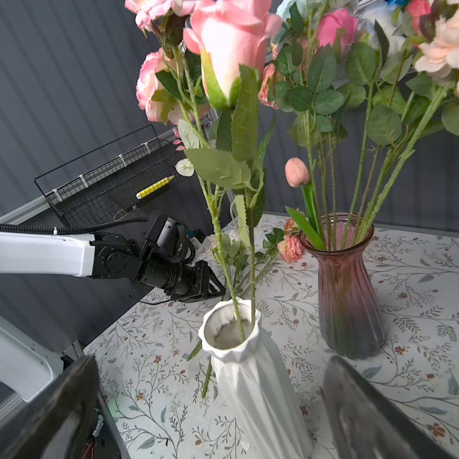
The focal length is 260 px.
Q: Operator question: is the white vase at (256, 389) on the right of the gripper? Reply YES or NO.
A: YES
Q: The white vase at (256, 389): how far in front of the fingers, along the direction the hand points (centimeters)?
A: Estimated 10 cm.
